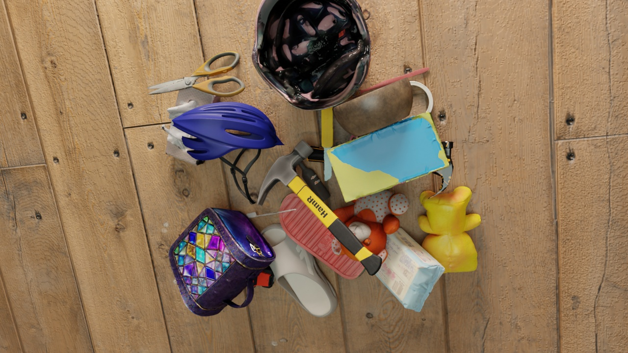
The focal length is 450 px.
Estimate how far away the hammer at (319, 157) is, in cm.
97.3
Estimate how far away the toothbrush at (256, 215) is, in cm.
104.3
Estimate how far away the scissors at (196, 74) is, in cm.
101.5
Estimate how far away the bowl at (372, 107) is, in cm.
90.1
